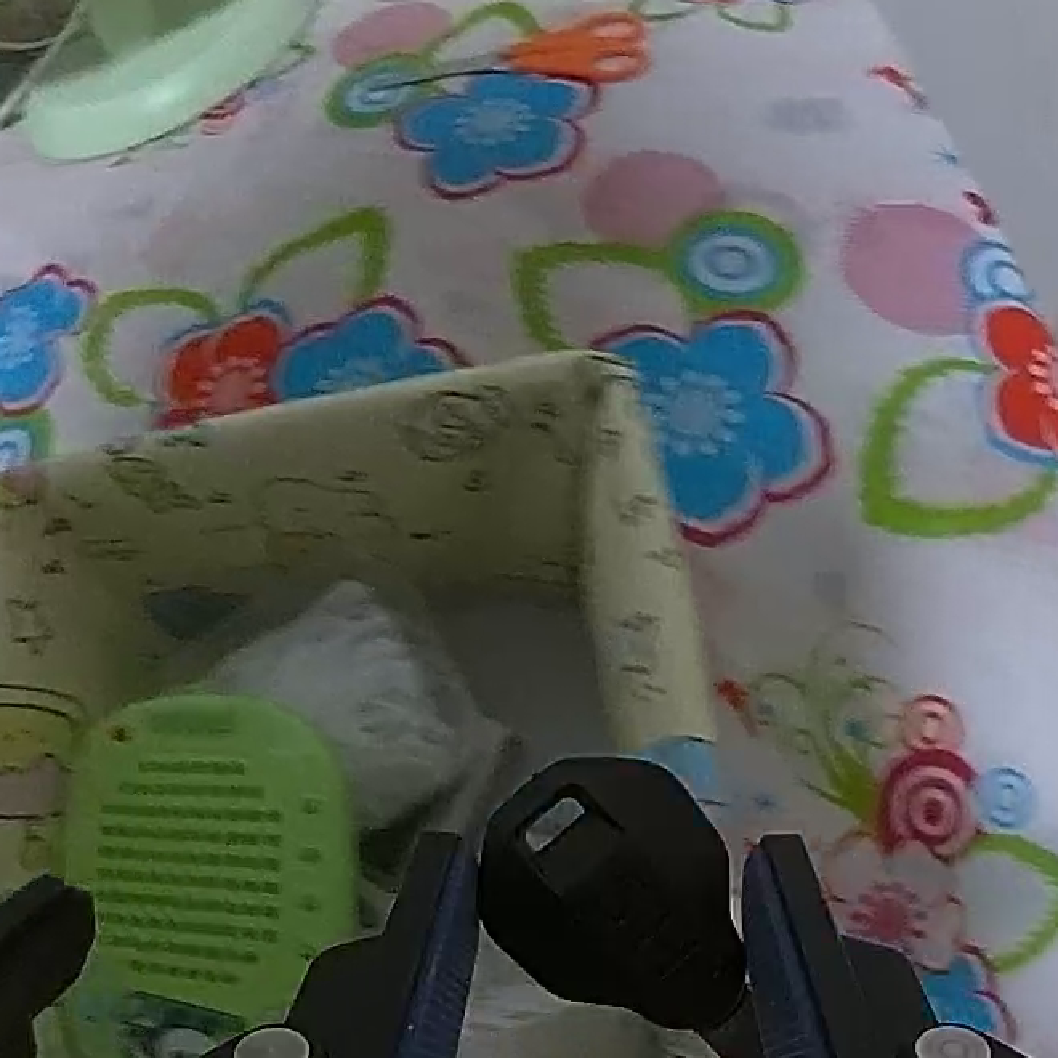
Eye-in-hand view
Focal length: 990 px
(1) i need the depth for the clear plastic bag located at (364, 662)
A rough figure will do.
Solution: 22 cm
